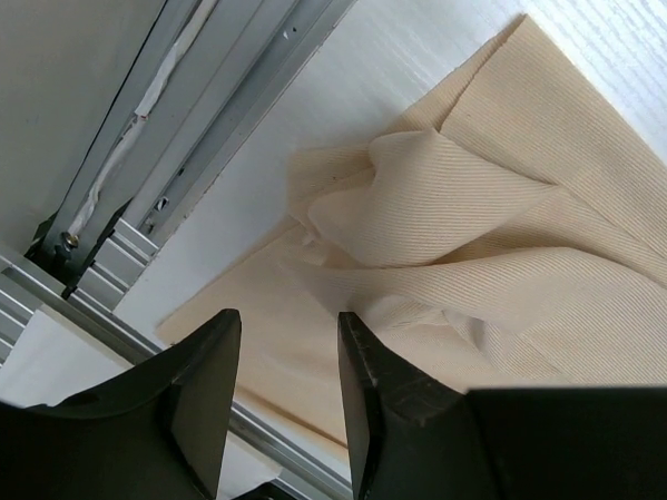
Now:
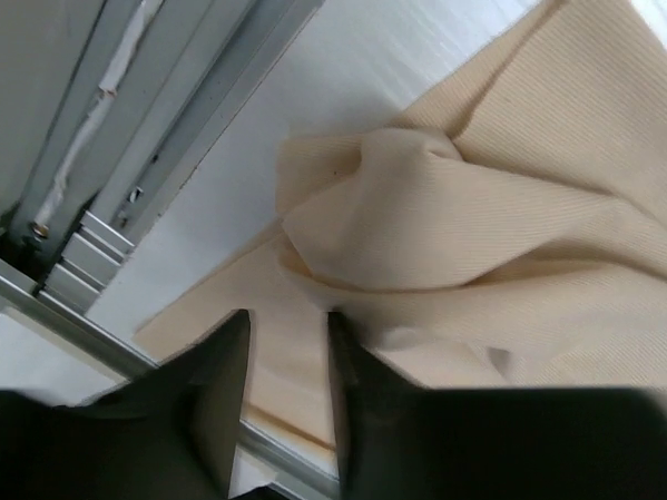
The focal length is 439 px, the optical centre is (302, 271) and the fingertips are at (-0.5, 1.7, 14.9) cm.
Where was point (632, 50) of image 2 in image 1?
[559, 77]
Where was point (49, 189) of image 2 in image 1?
[83, 203]
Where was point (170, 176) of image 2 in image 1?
[194, 186]
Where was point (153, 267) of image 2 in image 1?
[175, 267]
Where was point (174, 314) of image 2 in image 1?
[192, 308]
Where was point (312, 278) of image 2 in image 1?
[319, 266]
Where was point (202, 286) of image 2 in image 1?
[218, 281]
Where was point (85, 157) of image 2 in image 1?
[117, 174]
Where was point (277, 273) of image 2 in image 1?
[285, 266]
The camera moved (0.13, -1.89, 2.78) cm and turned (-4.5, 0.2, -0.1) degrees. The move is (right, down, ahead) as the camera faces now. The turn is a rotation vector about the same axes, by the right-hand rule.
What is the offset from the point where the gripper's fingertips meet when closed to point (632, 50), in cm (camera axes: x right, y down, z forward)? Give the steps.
Match in image 1: (559, 77)
Lens distortion: small
Corrected for the turn = (559, 77) rotated by (4.5, -0.2, 0.1) degrees = (567, 35)
Parallax in x = 567 − 632 = -65 px
Pixels from centre = 567 − 302 = 265 px
Depth = (focal length × move right − pixels from centre × move ahead) / parallax = (439 × 0.13 − 265 × 2.78) / (-65) = (57.07 − 736.7) / (-65) = -679.63 / (-65) = 10.5 cm
Right of the camera ≈ 8.0 cm
Down from the camera ≈ -5.4 cm
From the fingertips = (right, down, depth) − fingertips = (8.0, -5.4, 10.5) − (-0.5, 1.7, 14.9) = (8.5, -7.1, -4.4) cm
Between the fingers? no
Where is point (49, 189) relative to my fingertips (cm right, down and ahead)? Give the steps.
Match in image 1: (83, 203)
Lens distortion: small
Corrected for the turn = (83, 203) rotated by (4.5, -0.2, 0.1) degrees = (78, 167)
Parallax in x = 78 − 49 = 29 px
Pixels from centre = 78 − 302 = -224 px
Depth = (focal length × move right − pixels from centre × move ahead) / parallax = (439 × 0.13 − (-224) × 2.78) / 29 = (57.07 − (-622.72)) / 29 = 679.79 / 29 = 23.4 cm
Right of the camera = (x − centre x) × depth / focal length = (49 − 302) × 23.4 / 439 = -13.5 cm
Down from the camera = (y − centre y) × depth / focal length = (189 − 271) × 23.4 / 439 = -4.4 cm
From the fingertips = (right, down, depth) − fingertips = (-13.5, -4.4, 23.4) − (-0.5, 1.7, 14.9) = (-13.0, -6.1, 8.5) cm
Between the fingers? no
